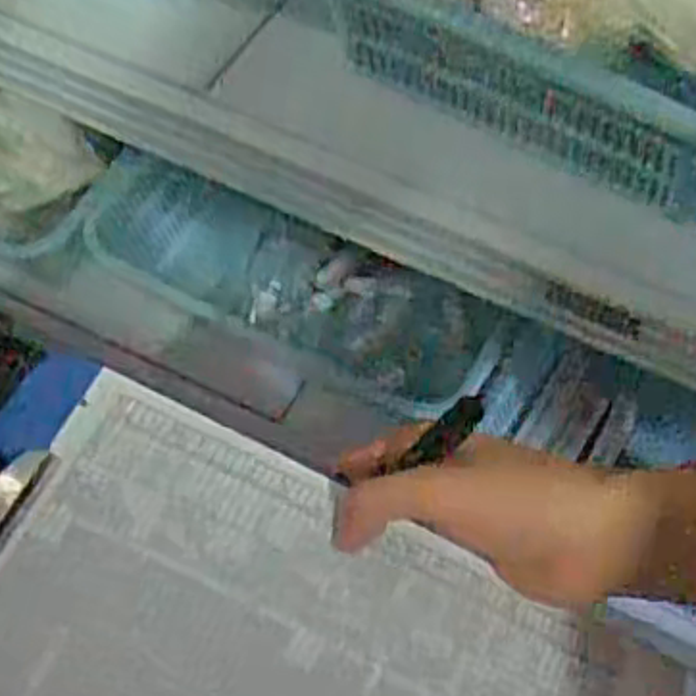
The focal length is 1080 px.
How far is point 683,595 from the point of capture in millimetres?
439

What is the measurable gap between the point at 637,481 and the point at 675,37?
14.05 inches

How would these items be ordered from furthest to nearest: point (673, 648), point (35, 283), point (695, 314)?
point (35, 283)
point (695, 314)
point (673, 648)

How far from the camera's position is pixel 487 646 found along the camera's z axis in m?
0.454

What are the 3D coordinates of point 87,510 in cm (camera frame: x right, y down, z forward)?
(-10.6, 6.8, 46.0)

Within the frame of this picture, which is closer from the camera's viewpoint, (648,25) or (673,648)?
(673,648)

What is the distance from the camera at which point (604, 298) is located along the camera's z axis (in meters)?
0.609

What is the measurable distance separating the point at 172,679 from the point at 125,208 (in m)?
0.655

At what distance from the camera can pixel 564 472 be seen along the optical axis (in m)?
0.436

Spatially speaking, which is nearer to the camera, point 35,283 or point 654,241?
point 654,241

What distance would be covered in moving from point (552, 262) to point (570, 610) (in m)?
0.219

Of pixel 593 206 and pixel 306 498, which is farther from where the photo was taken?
pixel 593 206

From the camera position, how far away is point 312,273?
1041mm

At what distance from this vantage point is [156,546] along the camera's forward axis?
18.06 inches

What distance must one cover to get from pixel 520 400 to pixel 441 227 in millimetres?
334

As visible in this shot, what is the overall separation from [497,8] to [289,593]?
0.349m

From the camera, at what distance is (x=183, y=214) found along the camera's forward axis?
3.411 feet

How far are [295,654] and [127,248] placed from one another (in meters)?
0.649

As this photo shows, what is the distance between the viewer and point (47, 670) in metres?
0.437

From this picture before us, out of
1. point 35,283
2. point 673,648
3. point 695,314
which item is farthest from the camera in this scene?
point 35,283

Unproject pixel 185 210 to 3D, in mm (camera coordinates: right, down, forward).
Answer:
(-149, -127, 1039)

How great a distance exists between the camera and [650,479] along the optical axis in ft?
1.424

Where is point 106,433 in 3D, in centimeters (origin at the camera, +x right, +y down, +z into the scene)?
(-10.1, 3.7, 47.5)
